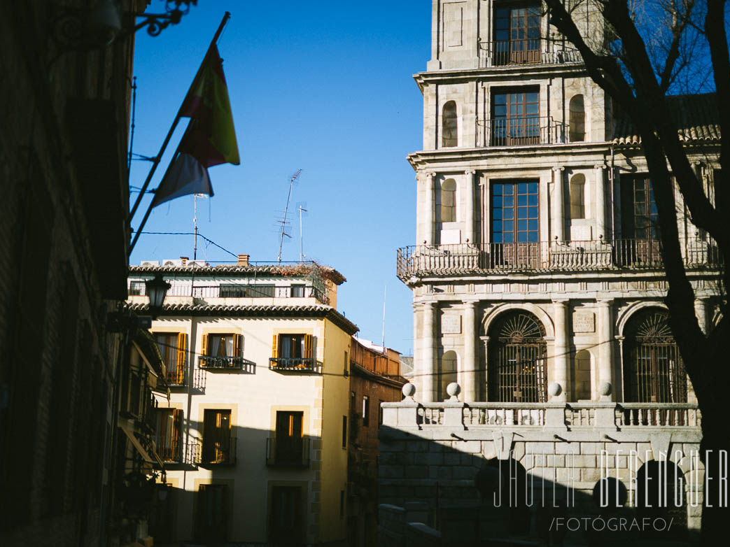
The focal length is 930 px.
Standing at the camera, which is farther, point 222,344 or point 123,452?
point 222,344

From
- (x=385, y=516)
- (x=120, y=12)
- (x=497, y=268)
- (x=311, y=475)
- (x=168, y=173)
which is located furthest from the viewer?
(x=311, y=475)

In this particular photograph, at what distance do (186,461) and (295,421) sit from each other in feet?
16.2

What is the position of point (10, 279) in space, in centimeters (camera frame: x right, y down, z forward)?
(-239, 4, 628)

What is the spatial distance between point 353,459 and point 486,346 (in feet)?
51.4

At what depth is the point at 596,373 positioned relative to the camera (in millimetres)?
31721

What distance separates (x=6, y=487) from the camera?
6.64m

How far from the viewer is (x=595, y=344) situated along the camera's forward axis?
105 ft

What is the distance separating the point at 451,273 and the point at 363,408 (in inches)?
685

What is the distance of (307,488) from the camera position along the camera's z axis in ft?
130

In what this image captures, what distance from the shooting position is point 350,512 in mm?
45213

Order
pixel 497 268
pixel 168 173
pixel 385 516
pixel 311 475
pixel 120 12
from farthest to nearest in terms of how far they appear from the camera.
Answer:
pixel 311 475 > pixel 497 268 > pixel 385 516 > pixel 168 173 > pixel 120 12

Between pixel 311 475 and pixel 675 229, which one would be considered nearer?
pixel 675 229

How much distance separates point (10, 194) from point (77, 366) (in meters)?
5.60

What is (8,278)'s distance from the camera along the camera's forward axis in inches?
243

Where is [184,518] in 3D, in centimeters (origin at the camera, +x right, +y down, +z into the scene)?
(-759, 1031, 3913)

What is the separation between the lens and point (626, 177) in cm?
3321

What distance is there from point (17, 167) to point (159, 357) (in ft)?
93.0

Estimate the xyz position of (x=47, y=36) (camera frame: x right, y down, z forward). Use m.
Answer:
(-2.31, -1.73, 6.77)

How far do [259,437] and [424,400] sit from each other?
10.5 m

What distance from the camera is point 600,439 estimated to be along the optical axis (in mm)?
29952

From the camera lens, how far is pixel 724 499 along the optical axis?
11476 millimetres

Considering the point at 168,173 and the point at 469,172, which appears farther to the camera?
the point at 469,172
